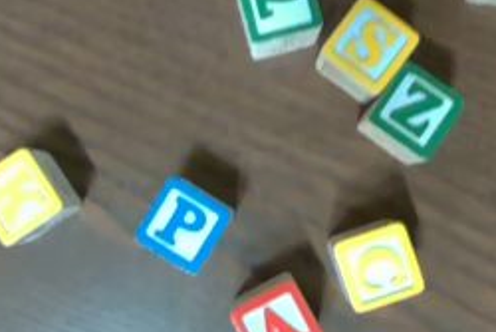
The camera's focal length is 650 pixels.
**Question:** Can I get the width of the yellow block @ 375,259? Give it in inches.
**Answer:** 1.2

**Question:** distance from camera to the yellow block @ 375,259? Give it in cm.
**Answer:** 26.1

